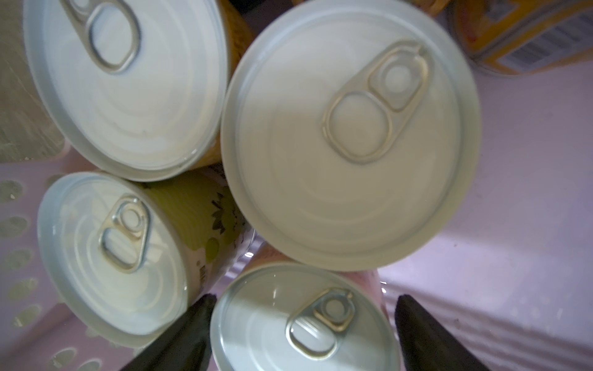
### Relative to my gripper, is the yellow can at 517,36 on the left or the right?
right

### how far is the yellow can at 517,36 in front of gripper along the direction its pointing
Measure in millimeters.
24

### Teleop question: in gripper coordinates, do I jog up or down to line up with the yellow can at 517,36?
up

